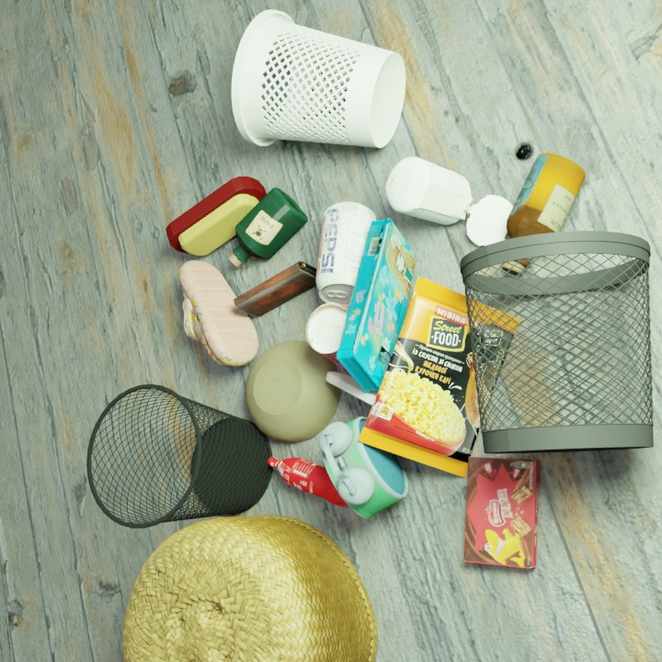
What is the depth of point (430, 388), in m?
1.06
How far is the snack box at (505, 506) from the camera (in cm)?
106.4
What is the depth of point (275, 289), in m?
1.24
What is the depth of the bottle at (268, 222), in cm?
129.2
